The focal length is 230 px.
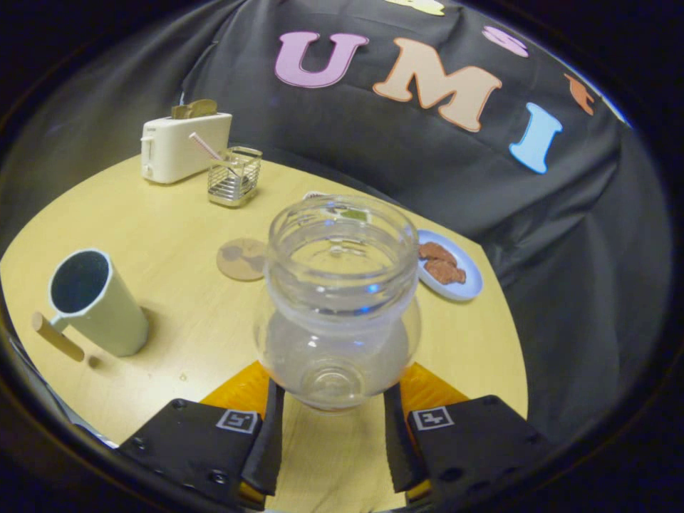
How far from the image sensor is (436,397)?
81mm

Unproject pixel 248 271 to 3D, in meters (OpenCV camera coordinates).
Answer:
(-0.123, 0.022, 0.291)

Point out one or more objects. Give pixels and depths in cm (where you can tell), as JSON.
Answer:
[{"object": "wooden table", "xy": [174, 234], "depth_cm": 29.6}, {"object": "clear glass bottle", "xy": [338, 300]}]

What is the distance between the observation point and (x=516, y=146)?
481 millimetres

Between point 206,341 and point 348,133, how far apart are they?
704 millimetres

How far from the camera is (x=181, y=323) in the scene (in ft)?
0.672

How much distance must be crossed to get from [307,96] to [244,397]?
81.7cm

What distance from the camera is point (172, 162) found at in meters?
0.349

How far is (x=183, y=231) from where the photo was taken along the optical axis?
307 mm

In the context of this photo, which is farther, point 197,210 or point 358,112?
point 358,112

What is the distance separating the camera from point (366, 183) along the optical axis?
0.721m

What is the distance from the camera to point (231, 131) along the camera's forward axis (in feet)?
2.265

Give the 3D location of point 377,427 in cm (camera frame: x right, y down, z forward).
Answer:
(3.9, 20.5, 18.0)

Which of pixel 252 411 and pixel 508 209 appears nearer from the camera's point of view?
pixel 252 411

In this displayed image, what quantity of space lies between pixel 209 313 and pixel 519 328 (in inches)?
38.48

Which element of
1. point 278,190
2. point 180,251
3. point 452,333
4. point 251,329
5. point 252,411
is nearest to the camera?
point 252,411

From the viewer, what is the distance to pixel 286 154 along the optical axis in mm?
721

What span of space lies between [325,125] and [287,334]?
2.435 feet
